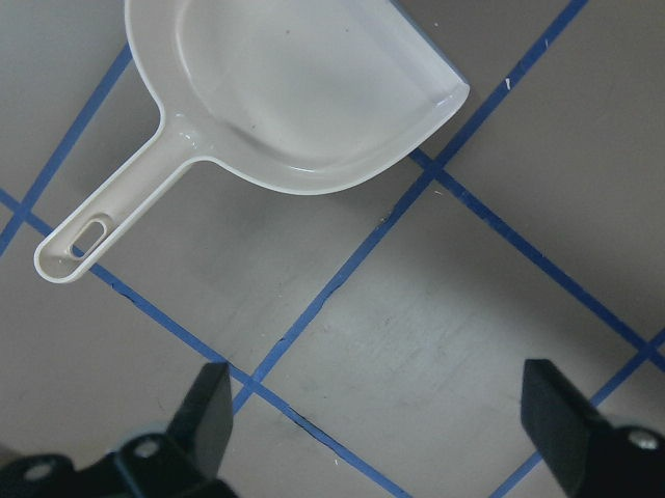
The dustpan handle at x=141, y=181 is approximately 3 cm in width.
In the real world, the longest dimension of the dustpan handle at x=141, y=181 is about 13 cm.
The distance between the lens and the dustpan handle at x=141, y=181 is 32 cm.
